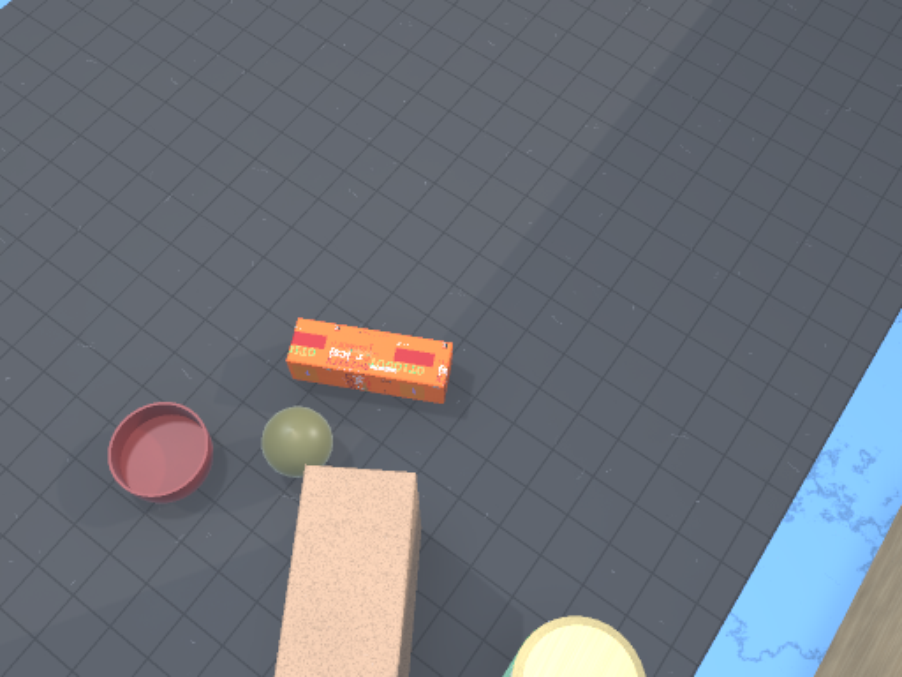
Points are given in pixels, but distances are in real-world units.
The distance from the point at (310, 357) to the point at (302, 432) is 0.052 metres.
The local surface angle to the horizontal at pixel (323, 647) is 0°.
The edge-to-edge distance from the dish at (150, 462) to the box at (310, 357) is 0.058 metres.
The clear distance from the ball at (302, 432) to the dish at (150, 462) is 0.031 metres.
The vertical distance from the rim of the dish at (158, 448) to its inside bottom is 0.015 metres.
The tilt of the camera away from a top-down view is 25°.
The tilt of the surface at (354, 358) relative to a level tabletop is 0°.
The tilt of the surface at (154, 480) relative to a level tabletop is 0°.
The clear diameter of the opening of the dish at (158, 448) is 0.053 metres.
